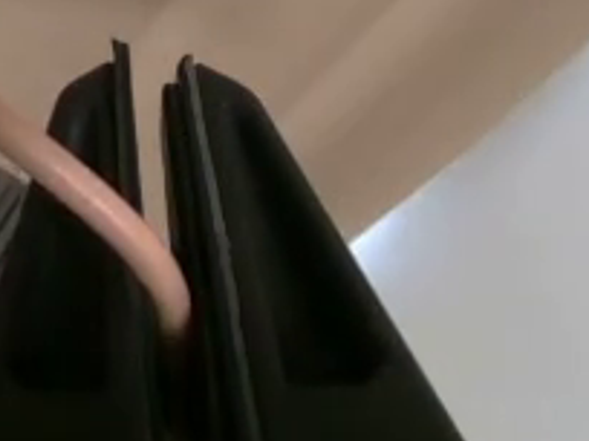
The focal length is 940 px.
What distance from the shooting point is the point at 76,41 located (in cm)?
72.9

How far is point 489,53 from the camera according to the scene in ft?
2.844

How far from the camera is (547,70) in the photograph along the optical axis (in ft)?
2.959

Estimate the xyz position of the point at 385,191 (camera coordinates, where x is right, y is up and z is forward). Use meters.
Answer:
(0.088, 0.031, 1.008)

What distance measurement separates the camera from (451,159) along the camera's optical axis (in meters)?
0.980

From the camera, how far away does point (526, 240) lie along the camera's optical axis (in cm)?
91.7

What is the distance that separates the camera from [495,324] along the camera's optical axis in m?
0.943

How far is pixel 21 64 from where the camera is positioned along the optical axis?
0.735m

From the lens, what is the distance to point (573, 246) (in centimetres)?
88.9

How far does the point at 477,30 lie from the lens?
0.839 metres

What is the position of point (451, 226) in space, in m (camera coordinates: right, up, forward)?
(0.145, -0.004, 0.965)
